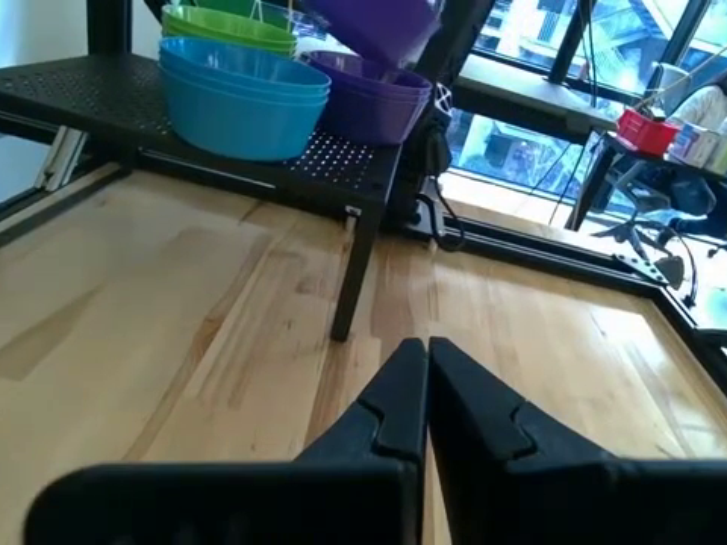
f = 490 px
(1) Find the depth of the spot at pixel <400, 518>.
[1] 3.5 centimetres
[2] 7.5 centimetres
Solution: 1
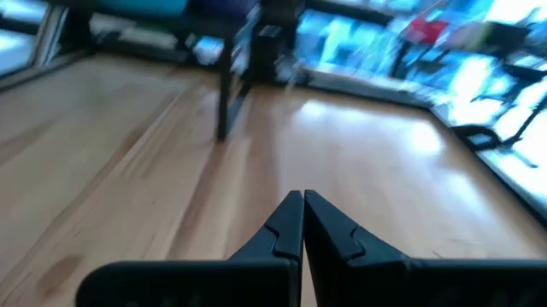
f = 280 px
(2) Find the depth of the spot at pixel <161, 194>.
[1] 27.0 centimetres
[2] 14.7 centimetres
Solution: 1
